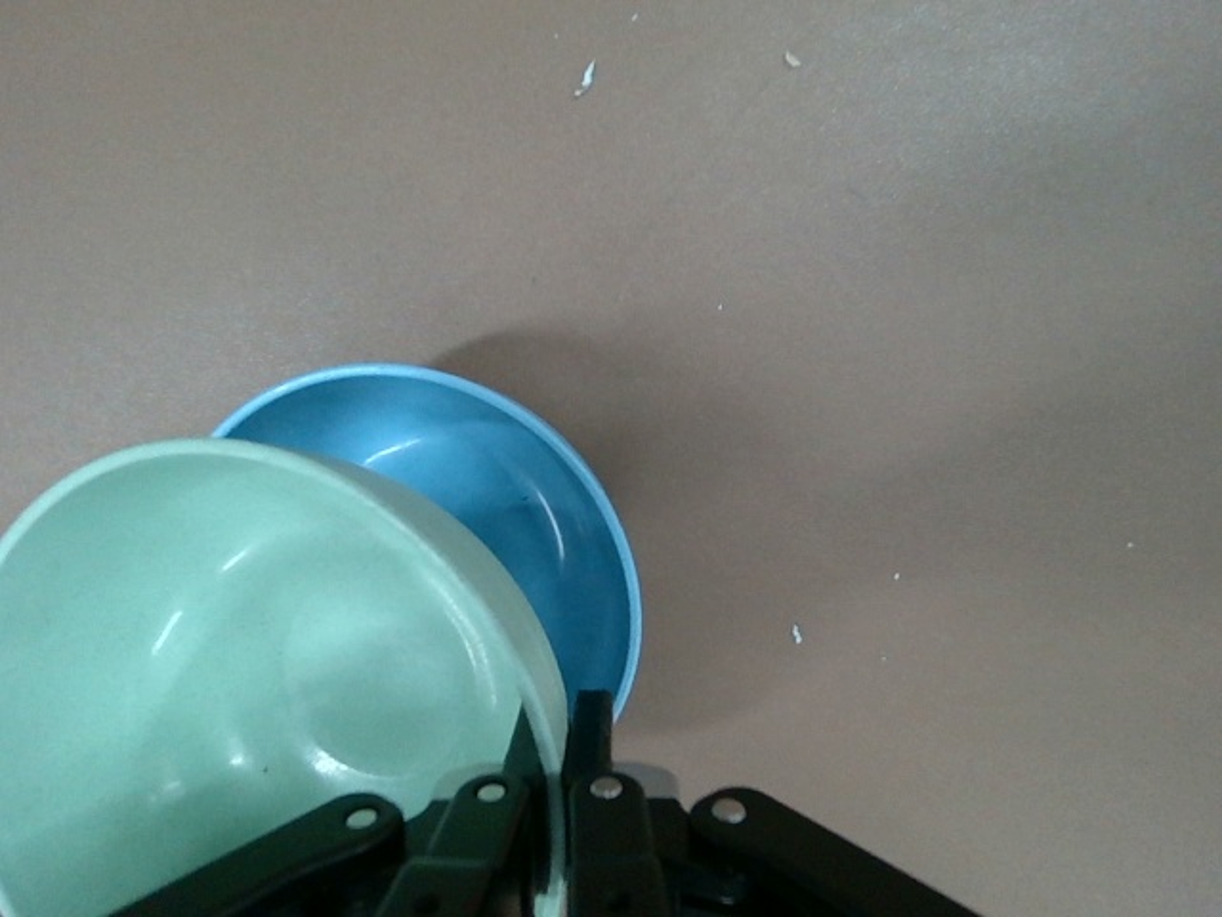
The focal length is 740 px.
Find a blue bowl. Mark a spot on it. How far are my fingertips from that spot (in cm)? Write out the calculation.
Where the fingertips would meet: at (567, 730), depth ≈ 16.4 cm
Blue bowl: at (447, 438), depth ≈ 23.0 cm
Forward = object depth - fingertip depth = 23.0 - 16.4 = 6.6 cm
Right of the fingertips ≈ -4.1 cm
Down from the fingertips ≈ -6.7 cm
Total distance = √(forward² + right² + down²) = √(6.6² + (-4.1)² + (-6.7)²) = 10.3 cm
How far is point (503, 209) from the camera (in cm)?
22.6
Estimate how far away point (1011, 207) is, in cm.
21.2
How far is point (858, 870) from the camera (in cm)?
9.5
